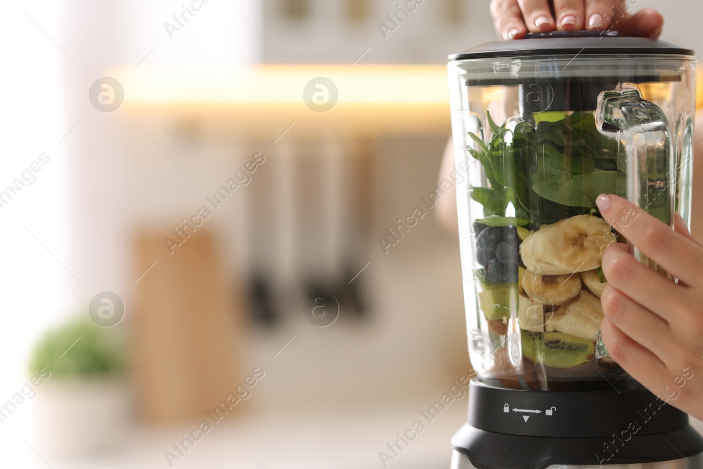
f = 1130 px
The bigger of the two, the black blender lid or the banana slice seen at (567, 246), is the black blender lid.
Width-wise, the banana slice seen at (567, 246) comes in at 32 millimetres.
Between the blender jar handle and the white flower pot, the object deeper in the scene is the white flower pot.
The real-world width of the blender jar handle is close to 27 millimetres.
